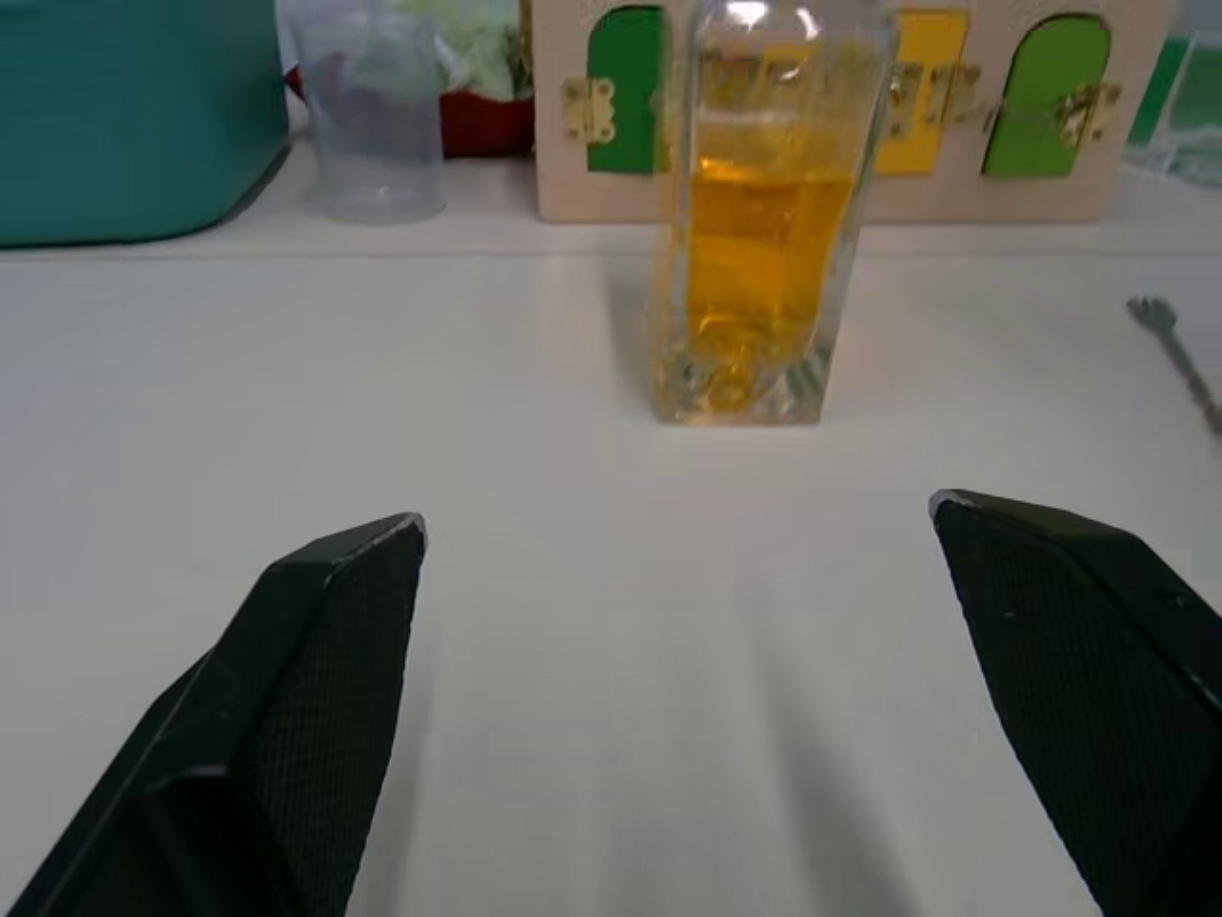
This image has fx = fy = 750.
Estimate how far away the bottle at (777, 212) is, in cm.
21.0
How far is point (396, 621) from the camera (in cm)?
8.9
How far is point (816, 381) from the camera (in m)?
0.234
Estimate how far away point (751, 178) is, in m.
0.203
